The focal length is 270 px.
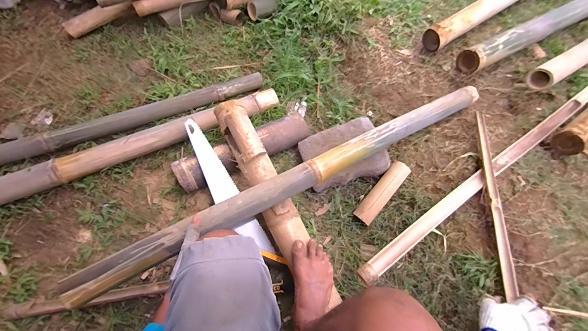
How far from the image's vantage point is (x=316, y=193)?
0.86 metres

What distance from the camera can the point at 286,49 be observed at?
1077mm

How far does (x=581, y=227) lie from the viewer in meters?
0.75

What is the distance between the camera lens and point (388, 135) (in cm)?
74.0

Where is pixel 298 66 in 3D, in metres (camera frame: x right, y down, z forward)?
(0.017, -0.394, 1.056)

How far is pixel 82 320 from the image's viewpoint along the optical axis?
2.265ft

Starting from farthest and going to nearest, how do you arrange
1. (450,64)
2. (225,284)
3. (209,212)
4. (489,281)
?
(450,64)
(489,281)
(209,212)
(225,284)

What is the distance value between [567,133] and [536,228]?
29.6 centimetres

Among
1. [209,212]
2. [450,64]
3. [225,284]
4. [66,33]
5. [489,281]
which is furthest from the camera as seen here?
[66,33]

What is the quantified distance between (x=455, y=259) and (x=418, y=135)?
1.265 feet

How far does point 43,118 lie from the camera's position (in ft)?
3.07

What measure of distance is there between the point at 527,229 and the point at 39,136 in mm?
1480

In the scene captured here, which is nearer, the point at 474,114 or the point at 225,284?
the point at 225,284

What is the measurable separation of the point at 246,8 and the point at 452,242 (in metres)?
1.18

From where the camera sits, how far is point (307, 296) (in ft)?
1.97

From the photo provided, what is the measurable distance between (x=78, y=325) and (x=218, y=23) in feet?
3.80

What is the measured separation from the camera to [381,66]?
3.280ft

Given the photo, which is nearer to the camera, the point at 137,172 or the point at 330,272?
the point at 330,272

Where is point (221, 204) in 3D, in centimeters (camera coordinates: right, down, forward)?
(-17.2, 9.2, 63.2)

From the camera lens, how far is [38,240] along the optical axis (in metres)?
0.77

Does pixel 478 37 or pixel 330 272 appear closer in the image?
pixel 330 272

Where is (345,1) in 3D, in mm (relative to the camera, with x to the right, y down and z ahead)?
(215, -693, 1118)

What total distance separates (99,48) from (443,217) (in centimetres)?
139.1
